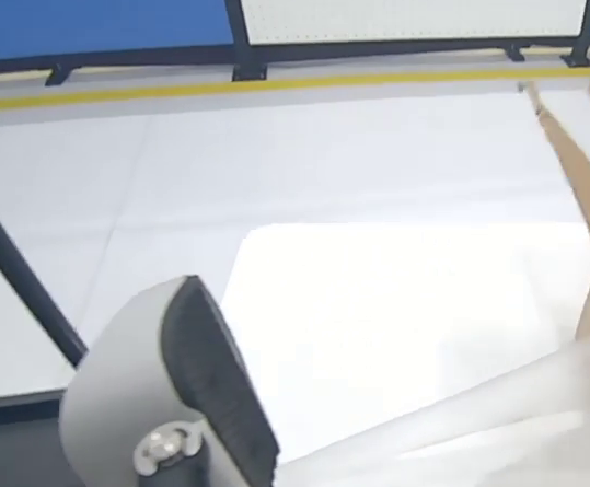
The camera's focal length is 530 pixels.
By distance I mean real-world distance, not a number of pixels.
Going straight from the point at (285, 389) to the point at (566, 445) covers 23.2 cm.
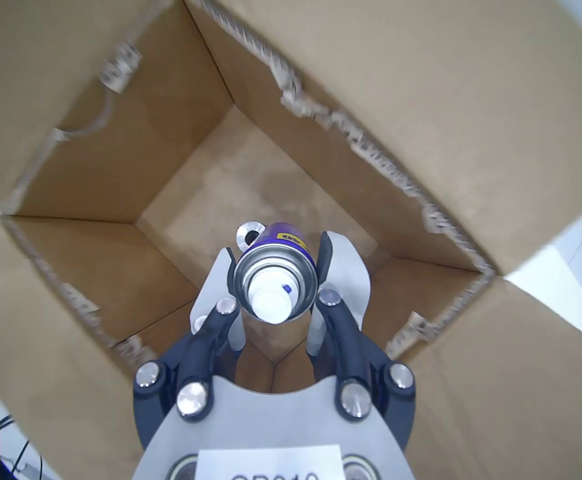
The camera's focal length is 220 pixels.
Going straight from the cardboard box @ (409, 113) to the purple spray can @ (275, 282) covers 12.4 cm.
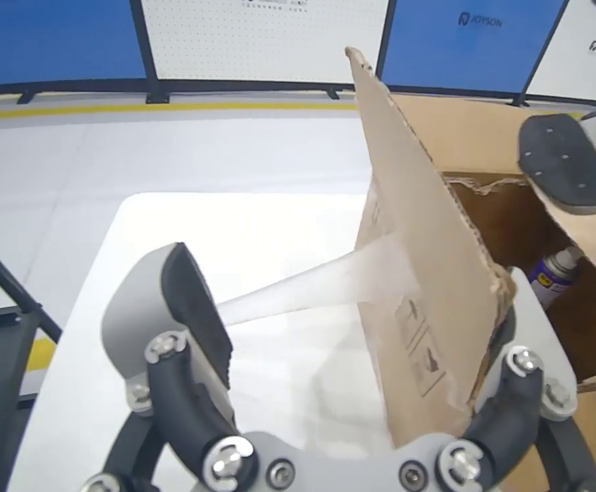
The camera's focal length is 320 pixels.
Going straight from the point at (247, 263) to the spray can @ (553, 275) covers 37.4 cm.
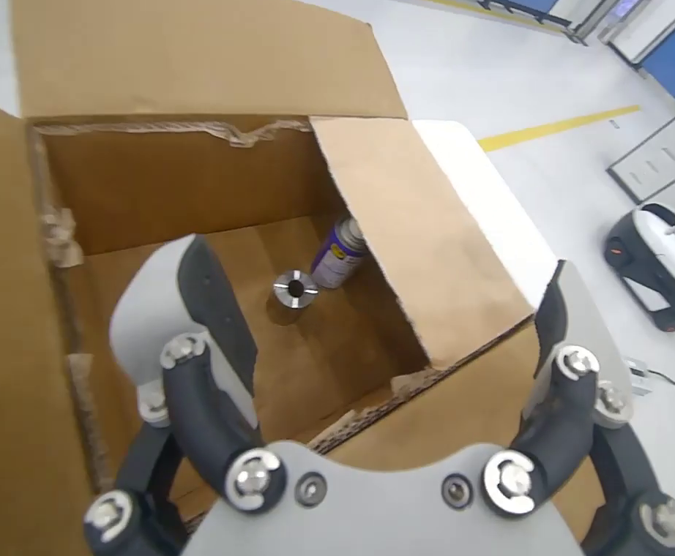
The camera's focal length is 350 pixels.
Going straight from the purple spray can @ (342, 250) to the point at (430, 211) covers 9.2 cm.
